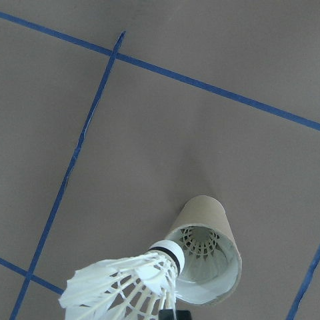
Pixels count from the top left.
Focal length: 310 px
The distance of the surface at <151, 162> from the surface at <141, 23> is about 21 cm.
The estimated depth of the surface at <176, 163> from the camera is 47 cm.
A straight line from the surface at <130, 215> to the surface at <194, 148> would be 14 cm long.
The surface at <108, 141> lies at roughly 49 cm from the camera.
